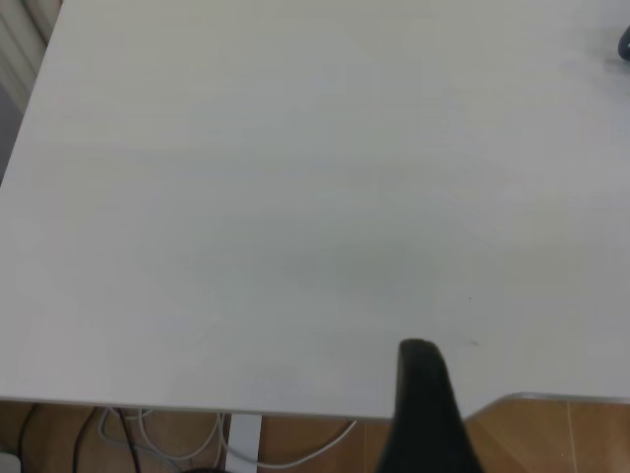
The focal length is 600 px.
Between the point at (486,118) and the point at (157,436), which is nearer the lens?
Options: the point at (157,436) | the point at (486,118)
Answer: the point at (486,118)
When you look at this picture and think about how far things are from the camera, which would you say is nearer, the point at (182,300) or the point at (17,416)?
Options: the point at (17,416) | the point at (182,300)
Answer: the point at (182,300)
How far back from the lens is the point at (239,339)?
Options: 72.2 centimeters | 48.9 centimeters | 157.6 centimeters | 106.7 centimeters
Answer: 48.9 centimeters
